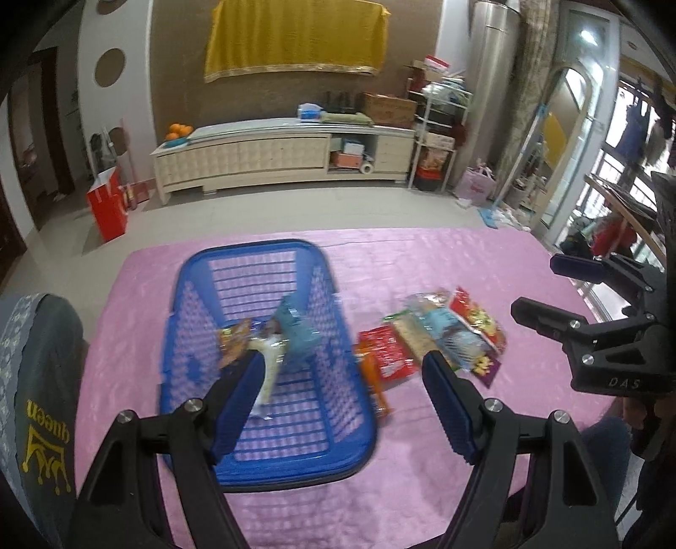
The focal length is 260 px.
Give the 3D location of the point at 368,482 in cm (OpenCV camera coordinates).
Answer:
(3.0, 22.9, 23.1)

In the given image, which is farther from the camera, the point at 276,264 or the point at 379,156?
the point at 379,156

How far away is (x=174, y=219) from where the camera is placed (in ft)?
4.117

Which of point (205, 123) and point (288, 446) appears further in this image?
point (205, 123)

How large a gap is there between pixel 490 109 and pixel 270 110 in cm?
154.6

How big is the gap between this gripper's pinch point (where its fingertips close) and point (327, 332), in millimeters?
140

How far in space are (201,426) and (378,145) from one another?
1724 millimetres

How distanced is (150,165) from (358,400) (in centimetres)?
211.9

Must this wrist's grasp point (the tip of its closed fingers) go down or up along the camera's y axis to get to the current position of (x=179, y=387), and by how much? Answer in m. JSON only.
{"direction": "down", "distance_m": 0.062}

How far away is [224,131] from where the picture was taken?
1202 millimetres

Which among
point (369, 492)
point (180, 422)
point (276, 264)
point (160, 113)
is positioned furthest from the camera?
point (160, 113)

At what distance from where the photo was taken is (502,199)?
5.783ft

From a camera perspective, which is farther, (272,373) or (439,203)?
(439,203)

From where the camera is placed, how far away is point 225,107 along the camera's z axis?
132.6 centimetres

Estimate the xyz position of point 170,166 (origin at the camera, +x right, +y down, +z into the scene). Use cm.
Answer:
(-104.7, -71.3, 120.3)

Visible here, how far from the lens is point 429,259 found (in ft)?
1.692

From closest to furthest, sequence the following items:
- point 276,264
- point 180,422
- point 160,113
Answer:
point 180,422, point 276,264, point 160,113

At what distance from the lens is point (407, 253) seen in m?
0.522

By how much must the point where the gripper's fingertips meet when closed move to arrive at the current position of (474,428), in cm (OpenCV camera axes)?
(4.1, 1.0, -6.8)

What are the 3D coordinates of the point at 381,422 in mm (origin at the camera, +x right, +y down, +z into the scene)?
(49, 173, 286)

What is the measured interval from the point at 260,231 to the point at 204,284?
0.997 meters

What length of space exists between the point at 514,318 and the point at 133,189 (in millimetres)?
2179

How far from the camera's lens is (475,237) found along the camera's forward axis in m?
0.599

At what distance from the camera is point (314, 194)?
151.8 cm

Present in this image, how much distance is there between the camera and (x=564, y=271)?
0.512 ft

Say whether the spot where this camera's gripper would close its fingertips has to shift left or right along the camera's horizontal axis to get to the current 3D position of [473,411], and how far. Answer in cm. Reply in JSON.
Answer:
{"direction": "right", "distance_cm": 4.3}

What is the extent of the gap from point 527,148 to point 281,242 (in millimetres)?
2135
